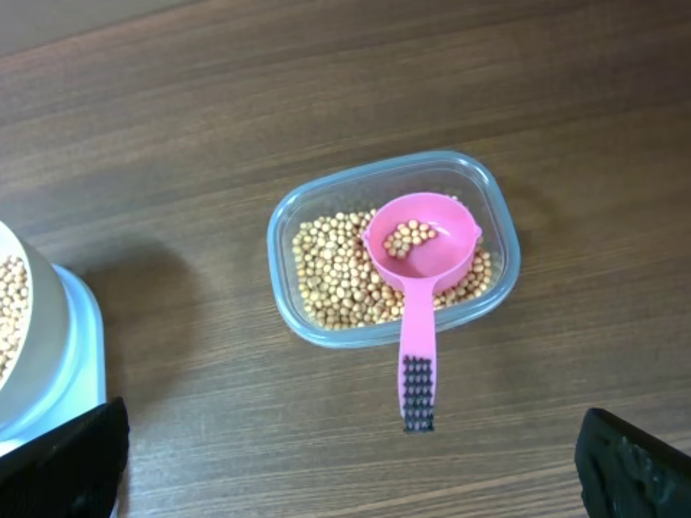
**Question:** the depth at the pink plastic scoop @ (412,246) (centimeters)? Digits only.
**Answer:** 34.4

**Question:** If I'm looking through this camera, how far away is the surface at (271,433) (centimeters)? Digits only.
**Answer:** 34.8

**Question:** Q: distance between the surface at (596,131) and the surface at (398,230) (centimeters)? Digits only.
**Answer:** 19.7

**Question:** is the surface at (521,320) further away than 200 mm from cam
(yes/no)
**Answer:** Yes

